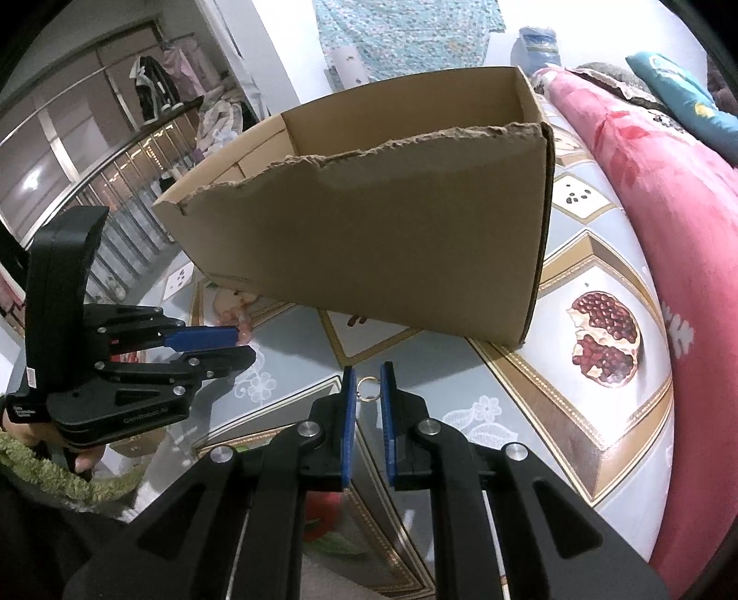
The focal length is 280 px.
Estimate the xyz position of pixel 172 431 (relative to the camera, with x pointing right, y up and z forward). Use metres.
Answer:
(-0.160, -0.105, 0.177)

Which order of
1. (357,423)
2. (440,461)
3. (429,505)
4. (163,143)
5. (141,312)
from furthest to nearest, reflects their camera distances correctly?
(163,143)
(141,312)
(357,423)
(429,505)
(440,461)

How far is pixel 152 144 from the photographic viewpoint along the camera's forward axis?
1.653 metres

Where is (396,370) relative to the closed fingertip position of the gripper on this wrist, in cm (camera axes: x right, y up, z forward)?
(1.5, 0.0, 2.4)

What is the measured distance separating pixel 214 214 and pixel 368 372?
0.135 metres

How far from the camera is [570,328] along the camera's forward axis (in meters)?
0.129

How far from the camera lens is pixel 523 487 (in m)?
0.051

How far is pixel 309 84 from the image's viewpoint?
148.3cm

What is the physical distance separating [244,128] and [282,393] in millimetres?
2164

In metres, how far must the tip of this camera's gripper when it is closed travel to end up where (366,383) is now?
0.025

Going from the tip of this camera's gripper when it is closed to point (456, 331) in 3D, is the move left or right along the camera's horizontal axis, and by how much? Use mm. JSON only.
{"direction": "right", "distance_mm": 48}

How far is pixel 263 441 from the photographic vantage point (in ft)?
0.482

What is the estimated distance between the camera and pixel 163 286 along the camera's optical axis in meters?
0.336

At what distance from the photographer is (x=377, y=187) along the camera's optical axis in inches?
3.69

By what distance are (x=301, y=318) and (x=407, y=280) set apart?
3.90 inches

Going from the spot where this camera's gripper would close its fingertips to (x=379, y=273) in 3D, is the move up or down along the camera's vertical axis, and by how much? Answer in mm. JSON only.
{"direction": "up", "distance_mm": 52}

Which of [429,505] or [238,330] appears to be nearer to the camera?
[429,505]

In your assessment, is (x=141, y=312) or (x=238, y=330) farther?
(x=238, y=330)

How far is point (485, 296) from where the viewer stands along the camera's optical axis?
0.116 m

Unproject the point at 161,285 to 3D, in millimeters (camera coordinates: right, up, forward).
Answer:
(-308, 29, 344)

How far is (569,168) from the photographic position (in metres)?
0.216

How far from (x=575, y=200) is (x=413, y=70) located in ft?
6.842

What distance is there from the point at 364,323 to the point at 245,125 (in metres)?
2.155

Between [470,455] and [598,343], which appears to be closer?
[470,455]

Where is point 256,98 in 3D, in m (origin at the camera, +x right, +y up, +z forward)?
(-0.763, 1.427, 1.469)

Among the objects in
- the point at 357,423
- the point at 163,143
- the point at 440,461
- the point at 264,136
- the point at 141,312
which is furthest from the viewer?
the point at 163,143

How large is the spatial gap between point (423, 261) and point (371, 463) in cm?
9.8
